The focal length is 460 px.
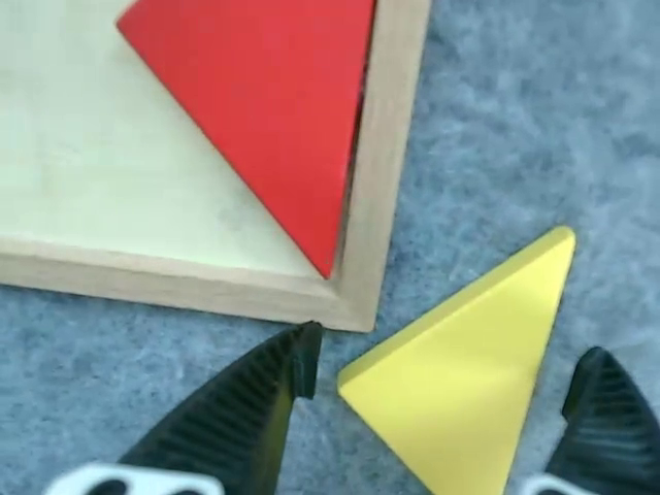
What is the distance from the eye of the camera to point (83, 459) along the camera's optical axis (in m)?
0.14

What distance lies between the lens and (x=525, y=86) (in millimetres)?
97

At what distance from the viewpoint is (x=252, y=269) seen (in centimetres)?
11.3

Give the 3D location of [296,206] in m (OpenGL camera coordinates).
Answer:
(-0.010, 0.009, -0.101)

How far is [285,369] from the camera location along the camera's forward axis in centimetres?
10.2

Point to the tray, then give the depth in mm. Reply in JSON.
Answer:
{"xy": [386, 156], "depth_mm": 96}

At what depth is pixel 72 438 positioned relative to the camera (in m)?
0.14

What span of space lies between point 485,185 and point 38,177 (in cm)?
10.3

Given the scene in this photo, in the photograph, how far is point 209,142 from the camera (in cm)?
10.3

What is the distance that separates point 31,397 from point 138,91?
97 mm

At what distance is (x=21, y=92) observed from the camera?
0.10 meters

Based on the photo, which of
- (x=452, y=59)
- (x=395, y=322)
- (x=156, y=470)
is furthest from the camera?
(x=395, y=322)

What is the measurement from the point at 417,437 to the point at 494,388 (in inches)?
0.97

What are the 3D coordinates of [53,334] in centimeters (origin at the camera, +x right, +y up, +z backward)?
(-7.9, -2.4, -12.7)

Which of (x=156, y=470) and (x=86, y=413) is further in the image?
(x=86, y=413)

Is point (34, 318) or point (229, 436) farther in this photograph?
point (34, 318)

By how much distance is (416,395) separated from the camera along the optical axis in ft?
0.39

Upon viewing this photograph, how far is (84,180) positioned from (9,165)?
0.02 meters
